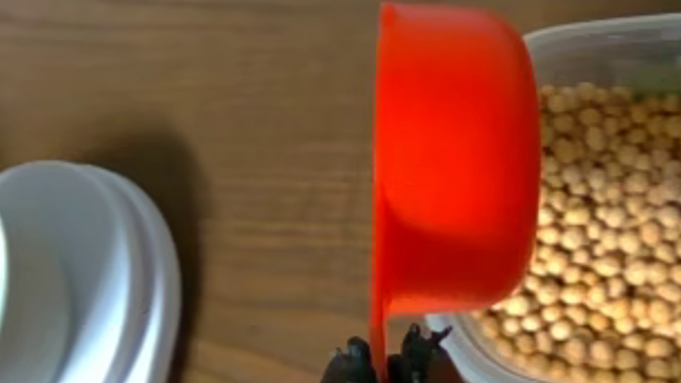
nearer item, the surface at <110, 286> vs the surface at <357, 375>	surface at <357, 375>
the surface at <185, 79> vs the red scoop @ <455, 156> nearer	red scoop @ <455, 156>
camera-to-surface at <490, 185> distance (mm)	95
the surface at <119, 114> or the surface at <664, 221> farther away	surface at <119, 114>
